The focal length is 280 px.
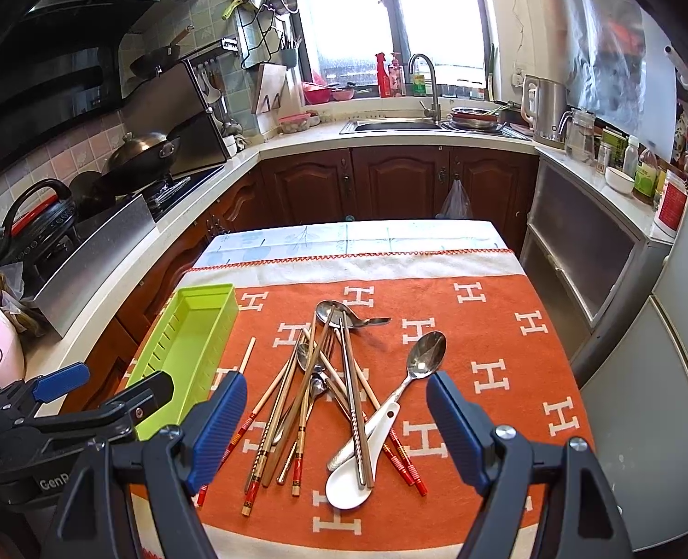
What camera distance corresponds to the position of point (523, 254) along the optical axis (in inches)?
42.01

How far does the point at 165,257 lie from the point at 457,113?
1213 millimetres

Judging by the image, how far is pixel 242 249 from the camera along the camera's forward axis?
1.944 ft

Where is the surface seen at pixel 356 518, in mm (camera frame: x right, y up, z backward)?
(13, -221, -192)

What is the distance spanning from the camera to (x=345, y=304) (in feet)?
1.374

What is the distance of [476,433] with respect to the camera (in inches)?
2.95

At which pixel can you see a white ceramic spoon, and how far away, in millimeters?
[352, 481], 215 millimeters

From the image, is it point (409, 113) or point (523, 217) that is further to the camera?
point (409, 113)

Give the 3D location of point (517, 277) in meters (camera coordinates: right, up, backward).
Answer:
(0.299, 0.007, -0.421)

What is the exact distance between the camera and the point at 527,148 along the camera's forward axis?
82.5 centimetres

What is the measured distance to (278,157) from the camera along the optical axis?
997 millimetres

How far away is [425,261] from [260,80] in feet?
3.334

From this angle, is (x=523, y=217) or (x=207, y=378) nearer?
(x=207, y=378)

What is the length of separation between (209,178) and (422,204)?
30.87 inches

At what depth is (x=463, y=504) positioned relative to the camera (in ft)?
0.611

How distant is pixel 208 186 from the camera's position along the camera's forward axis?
0.709m

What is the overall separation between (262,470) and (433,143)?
103.8 centimetres

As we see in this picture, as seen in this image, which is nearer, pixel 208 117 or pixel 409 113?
pixel 208 117
